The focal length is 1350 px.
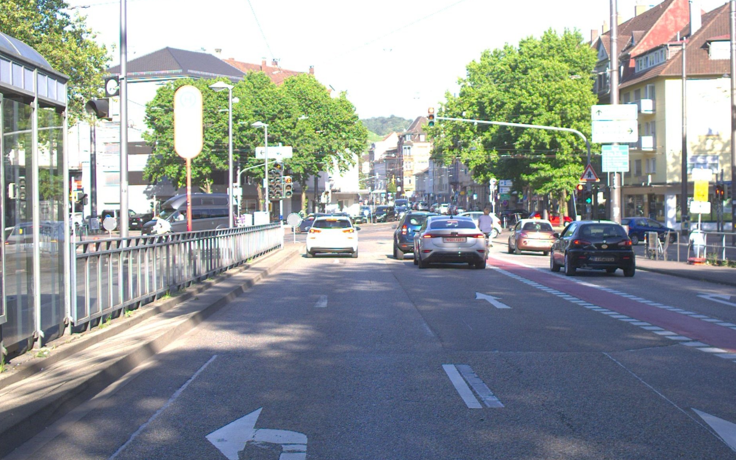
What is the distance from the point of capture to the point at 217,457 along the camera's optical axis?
8.51 metres

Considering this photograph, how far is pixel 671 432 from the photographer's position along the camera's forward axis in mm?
9592

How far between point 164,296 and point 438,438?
1063cm

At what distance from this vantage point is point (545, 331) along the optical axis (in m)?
18.1

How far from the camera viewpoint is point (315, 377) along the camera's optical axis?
12.7 metres

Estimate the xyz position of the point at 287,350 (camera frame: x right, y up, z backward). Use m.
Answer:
(-0.91, -1.36, -15.33)

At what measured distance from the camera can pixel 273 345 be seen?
1589 cm

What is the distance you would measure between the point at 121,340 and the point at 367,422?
5.59 metres

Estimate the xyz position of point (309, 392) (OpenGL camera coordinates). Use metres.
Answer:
(-0.50, -1.39, -11.67)

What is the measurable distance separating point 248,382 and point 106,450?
11.9 ft

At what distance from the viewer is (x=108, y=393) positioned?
11.4 meters

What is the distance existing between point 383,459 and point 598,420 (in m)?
2.29

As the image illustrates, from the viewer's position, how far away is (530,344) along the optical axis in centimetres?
1616

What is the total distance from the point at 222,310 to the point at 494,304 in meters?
5.26

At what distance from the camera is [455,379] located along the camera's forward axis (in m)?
12.6

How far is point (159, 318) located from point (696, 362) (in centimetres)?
724

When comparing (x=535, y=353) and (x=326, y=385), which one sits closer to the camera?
(x=326, y=385)

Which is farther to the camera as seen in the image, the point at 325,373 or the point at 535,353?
the point at 535,353

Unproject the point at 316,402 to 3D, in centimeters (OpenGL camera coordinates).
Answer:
(-42, -140, -1103)

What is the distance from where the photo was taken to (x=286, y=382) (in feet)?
40.5

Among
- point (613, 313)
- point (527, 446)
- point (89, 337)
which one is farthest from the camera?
point (613, 313)

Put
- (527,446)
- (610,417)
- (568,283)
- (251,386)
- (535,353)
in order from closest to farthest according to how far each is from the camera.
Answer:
(527,446) → (610,417) → (251,386) → (535,353) → (568,283)

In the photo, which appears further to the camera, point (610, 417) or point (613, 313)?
point (613, 313)
